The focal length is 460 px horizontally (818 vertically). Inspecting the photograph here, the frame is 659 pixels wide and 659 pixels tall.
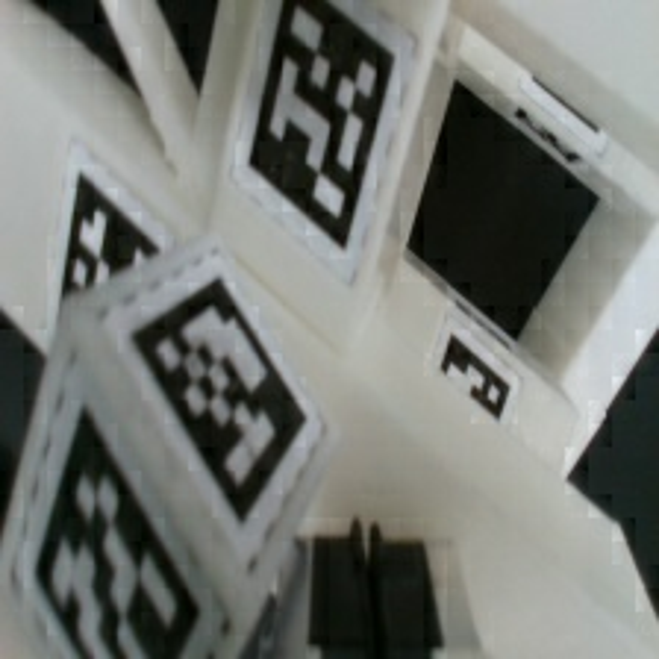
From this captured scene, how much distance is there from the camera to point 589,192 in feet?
0.626

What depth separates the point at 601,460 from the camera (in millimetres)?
221

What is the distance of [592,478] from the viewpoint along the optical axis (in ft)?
0.730

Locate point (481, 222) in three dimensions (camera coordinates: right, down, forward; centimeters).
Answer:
(6.0, -2.3, 18.9)

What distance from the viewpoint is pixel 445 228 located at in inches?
7.39

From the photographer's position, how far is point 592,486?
22.4 centimetres

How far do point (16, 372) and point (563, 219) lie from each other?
221 millimetres

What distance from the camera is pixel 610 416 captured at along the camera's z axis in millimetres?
216

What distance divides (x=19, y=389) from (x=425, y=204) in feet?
0.541

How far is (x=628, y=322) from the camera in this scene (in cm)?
17.3

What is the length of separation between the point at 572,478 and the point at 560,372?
6.2 centimetres

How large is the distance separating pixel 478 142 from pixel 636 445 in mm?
120

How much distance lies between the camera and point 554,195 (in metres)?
0.190

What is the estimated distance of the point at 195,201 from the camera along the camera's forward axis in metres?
0.084

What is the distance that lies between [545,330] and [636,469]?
0.079m

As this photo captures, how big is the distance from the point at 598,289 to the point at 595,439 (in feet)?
0.196

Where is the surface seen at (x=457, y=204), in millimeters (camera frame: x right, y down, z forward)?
(49, -27, 186)

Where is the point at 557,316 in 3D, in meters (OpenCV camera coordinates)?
(0.090, -0.002, 0.187)
